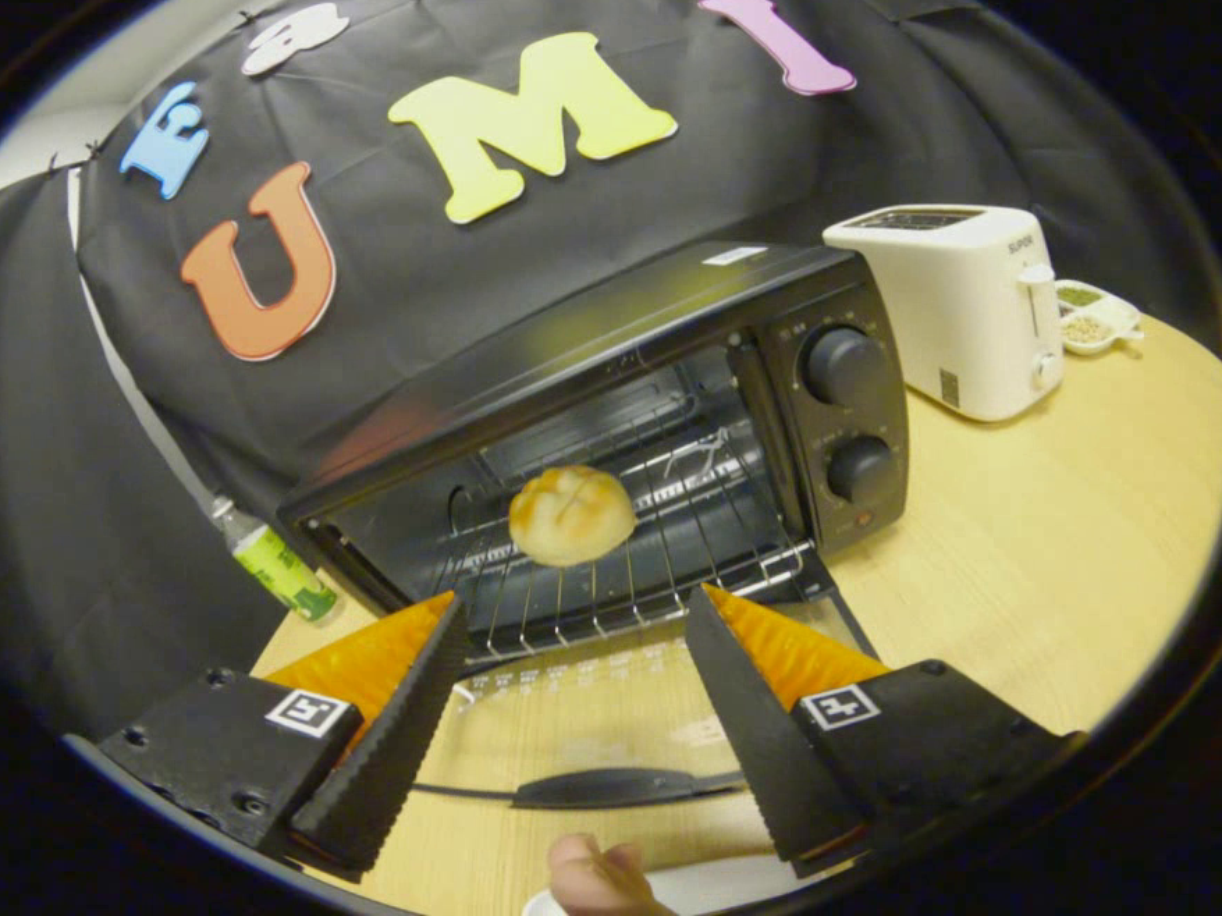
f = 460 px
how wide the round golden bread roll at column 574, row 521 is? (in m) -> The round golden bread roll at column 574, row 521: about 0.063 meters.
which is deeper the green-labelled bottle at column 259, row 549 or the round golden bread roll at column 574, row 521 -> The farther one is the green-labelled bottle.
Is the white toaster at column 945, row 319 nearer the camera than the black toaster oven at column 672, row 396, or is it the reverse? -> The white toaster is in front.
